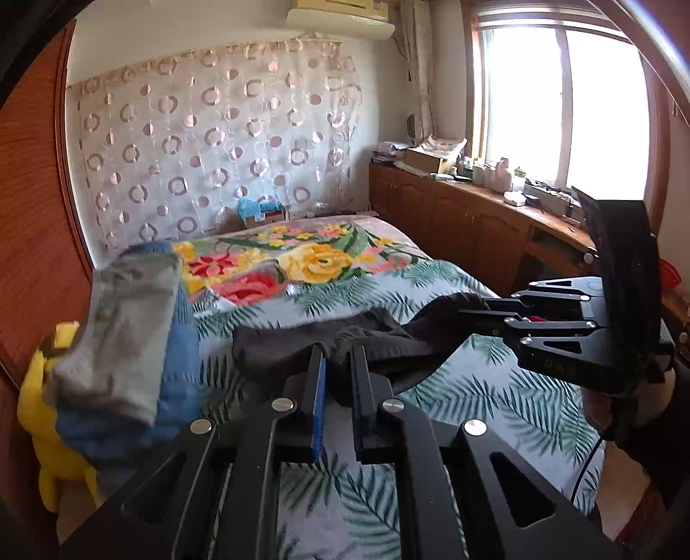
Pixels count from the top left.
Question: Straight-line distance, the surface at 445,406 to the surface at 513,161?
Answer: I get 1.74 metres.

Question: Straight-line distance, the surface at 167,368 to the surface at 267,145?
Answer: I get 1.90 metres.

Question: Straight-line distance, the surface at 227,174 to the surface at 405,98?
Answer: I get 1.63 metres.

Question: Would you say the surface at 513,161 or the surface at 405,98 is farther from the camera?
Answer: My answer is the surface at 405,98.

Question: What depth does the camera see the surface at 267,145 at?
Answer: 1.70 metres.

